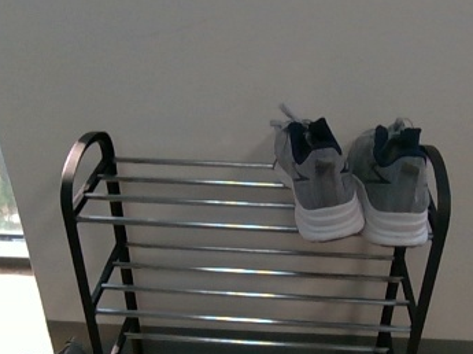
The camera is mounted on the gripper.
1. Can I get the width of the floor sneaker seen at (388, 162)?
84mm
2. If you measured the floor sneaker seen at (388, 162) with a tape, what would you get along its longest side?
146mm
